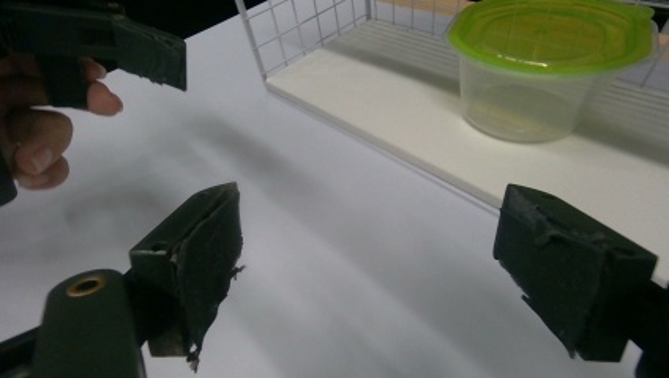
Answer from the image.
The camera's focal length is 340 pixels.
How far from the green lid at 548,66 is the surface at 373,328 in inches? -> 6.5
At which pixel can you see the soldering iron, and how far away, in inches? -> no soldering iron in this image
